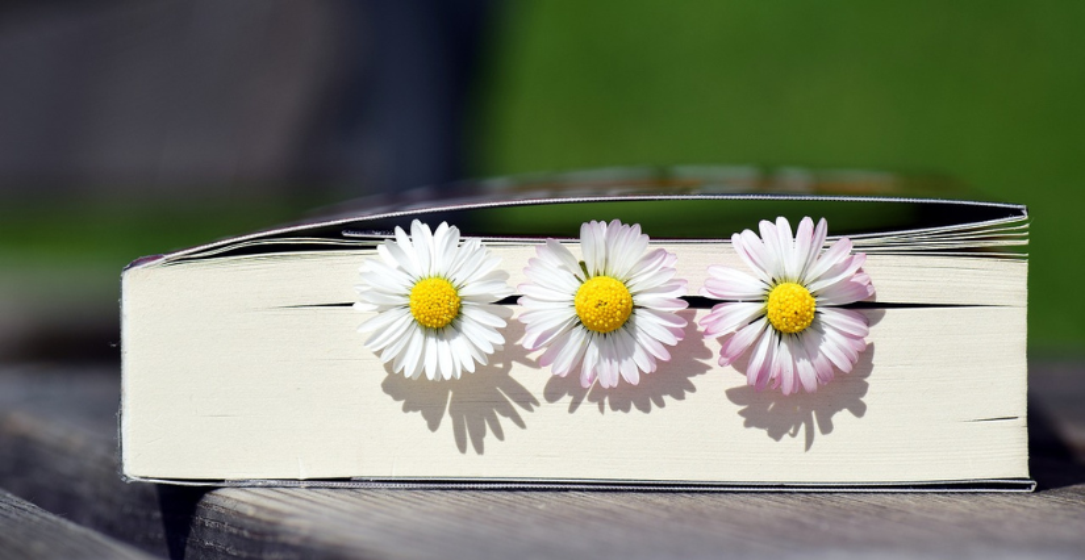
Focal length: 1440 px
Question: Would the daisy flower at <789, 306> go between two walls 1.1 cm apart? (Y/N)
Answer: N

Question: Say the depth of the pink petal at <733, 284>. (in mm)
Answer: roughly 202 mm

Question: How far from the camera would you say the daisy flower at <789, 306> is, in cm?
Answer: roughly 20.1 cm

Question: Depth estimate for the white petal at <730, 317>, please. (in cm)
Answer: roughly 20.1 cm

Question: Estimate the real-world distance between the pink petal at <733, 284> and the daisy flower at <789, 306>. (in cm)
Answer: roughly 0.8 cm

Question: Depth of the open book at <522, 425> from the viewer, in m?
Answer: roughly 0.207 m

